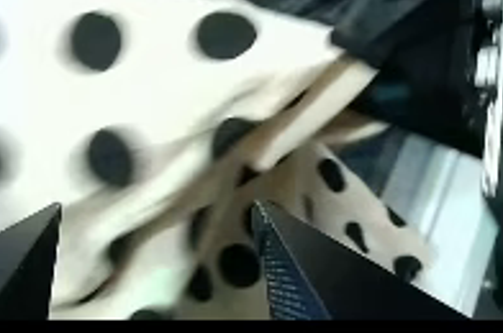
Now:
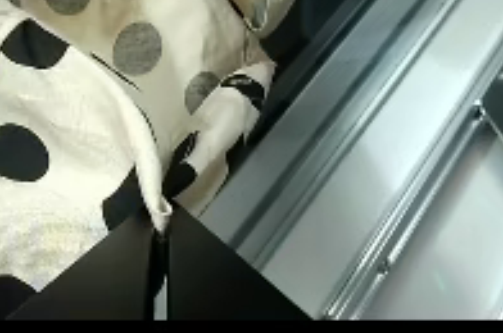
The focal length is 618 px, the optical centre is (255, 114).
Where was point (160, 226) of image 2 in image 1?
moved
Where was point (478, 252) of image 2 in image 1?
out of view
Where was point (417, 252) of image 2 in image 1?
out of view
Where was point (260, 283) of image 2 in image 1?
on the gripper
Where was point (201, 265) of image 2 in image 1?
on the gripper
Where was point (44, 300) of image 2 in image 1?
on the gripper
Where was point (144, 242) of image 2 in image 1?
on the gripper
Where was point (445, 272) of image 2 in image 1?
out of view
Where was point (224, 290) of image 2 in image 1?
on the gripper
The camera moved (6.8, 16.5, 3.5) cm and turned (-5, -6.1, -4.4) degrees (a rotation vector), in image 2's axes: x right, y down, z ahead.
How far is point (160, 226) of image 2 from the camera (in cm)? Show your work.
In image 1: it moved, so can't triangulate
Depth by eye ≈ 14.1 cm
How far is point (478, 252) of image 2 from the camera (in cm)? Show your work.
In image 1: out of view, so can't triangulate
Depth by eye ≈ 40.6 cm
